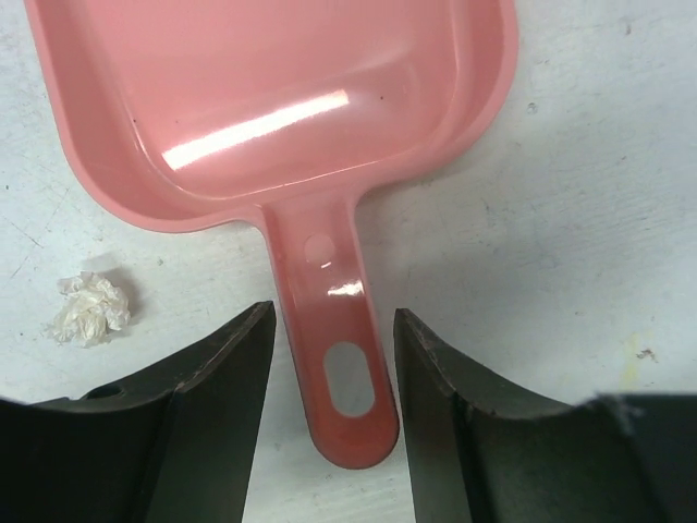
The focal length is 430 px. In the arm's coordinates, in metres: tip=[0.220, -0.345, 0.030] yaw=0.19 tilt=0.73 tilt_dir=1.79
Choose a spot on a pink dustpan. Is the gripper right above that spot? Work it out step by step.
Pink dustpan: pixel (207, 113)
Going straight down, the gripper lands at: (331, 315)
Gap right in the image ≈ -0.044 m
Gap up in the image ≈ 0.071 m
Image right, in the arm's axes = (cos(yaw), sin(yaw)) = (cos(0.19), sin(0.19)) = (0.982, 0.189)
Image up, in the arm's axes = (-sin(yaw), cos(yaw)) = (-0.189, 0.982)
Move = gap right * image right + gap up * image up = -0.044 * (0.982, 0.189) + 0.071 * (-0.189, 0.982) = (-0.057, 0.061) m
New position = tip + move = (0.220, -0.345) + (-0.057, 0.061) = (0.163, -0.284) m
Distance to move = sqrt((-0.057)^2 + 0.061^2) = 0.083 m
Lined up (within 0.02 m)? 0.083 >= 0.02, so no
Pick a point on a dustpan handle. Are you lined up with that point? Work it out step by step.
Dustpan handle: pixel (310, 231)
Going straight down, the gripper lands at: (331, 315)
Gap right in the image ≈ -0.004 m
Gap up in the image ≈ 0.031 m
Image right, in the arm's axes = (cos(yaw), sin(yaw)) = (cos(0.19), sin(0.19)) = (0.982, 0.189)
Image up, in the arm's axes = (-sin(yaw), cos(yaw)) = (-0.189, 0.982)
Move = gap right * image right + gap up * image up = -0.004 * (0.982, 0.189) + 0.031 * (-0.189, 0.982) = (-0.010, 0.030) m
New position = tip + move = (0.220, -0.345) + (-0.010, 0.030) = (0.210, -0.315) m
Distance to move = sqrt((-0.010)^2 + 0.030^2) = 0.032 m
Lined up (within 0.02 m)? 0.032 >= 0.02, so no
